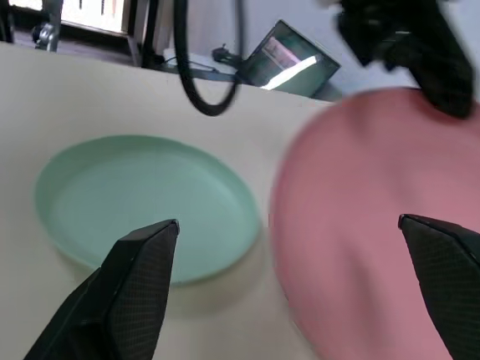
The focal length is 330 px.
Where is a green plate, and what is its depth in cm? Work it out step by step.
Position in the image: (108, 187)
Opposite edges: (36, 186), (258, 228)
Size in the image = √((258 - 36)² + (228 - 186)²) = 226 px
Physical size ≈ 19.3 cm
Distance from the camera = focal length · physical size / size in the image = 330 · 19.3 / 226 = 28.2 cm
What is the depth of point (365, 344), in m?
0.142
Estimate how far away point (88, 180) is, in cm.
30.2
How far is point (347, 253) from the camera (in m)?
0.166
